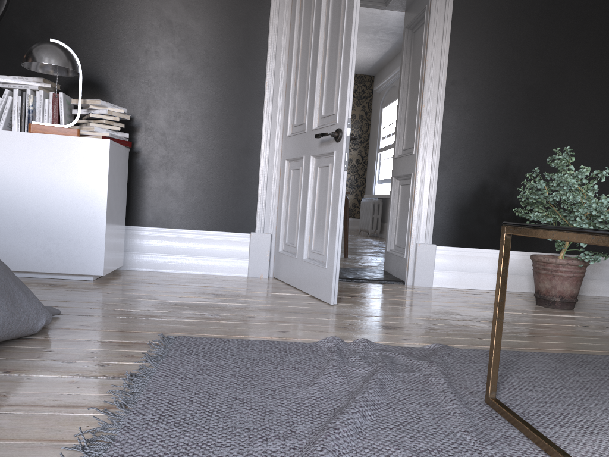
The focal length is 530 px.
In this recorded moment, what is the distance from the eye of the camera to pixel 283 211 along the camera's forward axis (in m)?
3.92

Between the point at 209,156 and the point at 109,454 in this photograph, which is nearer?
the point at 109,454

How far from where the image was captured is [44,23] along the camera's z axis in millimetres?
3735

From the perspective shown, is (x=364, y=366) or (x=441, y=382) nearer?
(x=441, y=382)

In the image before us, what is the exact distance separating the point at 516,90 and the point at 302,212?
6.78 feet

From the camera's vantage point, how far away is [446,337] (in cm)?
249

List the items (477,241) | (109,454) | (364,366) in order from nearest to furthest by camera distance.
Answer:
(109,454)
(364,366)
(477,241)

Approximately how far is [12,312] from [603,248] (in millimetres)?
4321

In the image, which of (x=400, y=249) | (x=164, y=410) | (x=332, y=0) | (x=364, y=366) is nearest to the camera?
(x=164, y=410)

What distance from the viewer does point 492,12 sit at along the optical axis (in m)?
4.11

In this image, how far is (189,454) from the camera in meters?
1.16

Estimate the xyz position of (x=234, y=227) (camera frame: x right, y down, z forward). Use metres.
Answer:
(-0.53, -0.09, 3.99)

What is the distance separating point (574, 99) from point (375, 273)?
2134mm

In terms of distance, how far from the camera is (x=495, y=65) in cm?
415

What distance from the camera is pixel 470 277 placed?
13.8ft

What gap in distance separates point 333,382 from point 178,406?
51 cm

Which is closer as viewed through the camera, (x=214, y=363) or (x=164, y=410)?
(x=164, y=410)

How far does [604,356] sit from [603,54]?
2.99 metres

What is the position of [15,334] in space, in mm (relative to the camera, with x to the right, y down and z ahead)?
(-1026, 340, 1875)

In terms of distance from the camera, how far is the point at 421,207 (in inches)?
163

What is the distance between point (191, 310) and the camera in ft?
8.75

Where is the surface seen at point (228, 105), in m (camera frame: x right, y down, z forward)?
(-0.57, -1.00, 3.93)

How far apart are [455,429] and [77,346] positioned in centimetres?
134
